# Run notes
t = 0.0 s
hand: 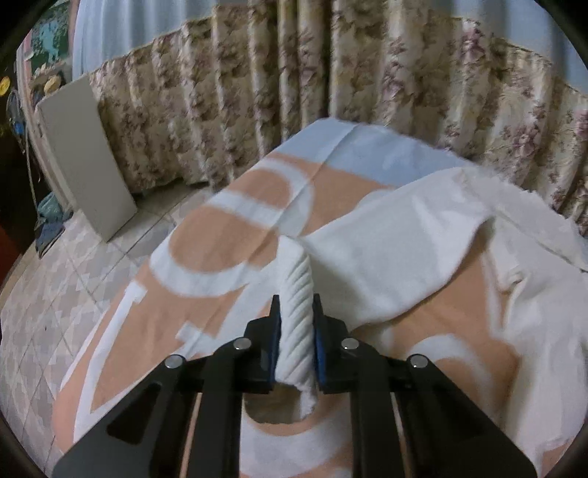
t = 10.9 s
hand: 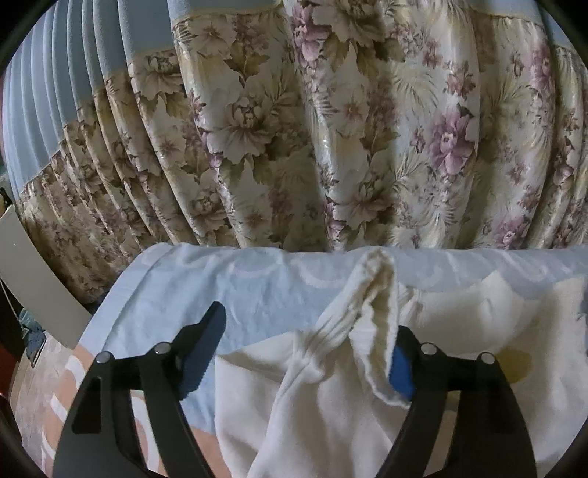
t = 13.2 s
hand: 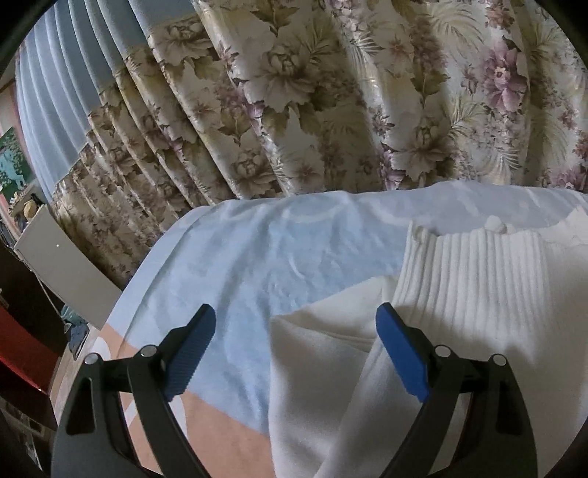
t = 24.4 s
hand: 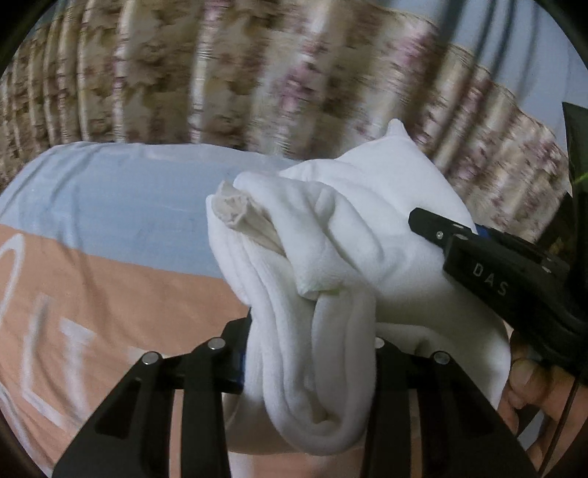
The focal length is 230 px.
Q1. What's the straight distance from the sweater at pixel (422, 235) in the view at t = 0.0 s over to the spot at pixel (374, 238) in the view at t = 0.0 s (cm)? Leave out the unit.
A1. 5.9

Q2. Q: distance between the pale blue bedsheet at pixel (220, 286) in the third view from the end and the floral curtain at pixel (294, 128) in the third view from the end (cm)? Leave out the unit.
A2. 35.7

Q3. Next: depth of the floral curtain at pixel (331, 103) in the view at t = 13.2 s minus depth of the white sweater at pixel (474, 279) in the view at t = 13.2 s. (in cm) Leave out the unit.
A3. 27.5

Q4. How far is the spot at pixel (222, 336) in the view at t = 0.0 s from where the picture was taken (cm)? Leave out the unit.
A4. 14.6

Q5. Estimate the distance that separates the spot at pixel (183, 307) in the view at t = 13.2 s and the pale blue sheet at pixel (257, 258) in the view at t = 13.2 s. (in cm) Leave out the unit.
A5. 9.4

